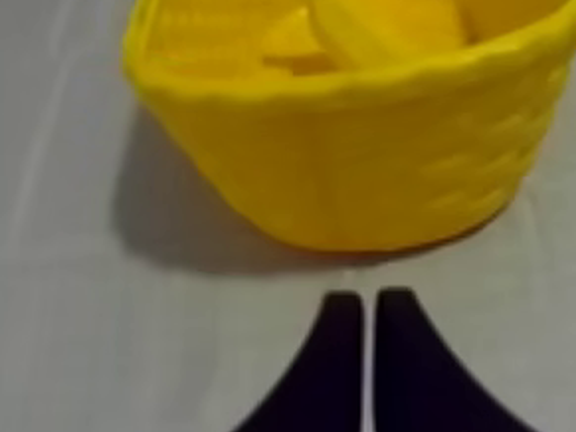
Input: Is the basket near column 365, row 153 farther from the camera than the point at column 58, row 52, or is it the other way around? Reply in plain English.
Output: Between the basket near column 365, row 153 and the point at column 58, row 52, the one lying at greater depth is the point at column 58, row 52.
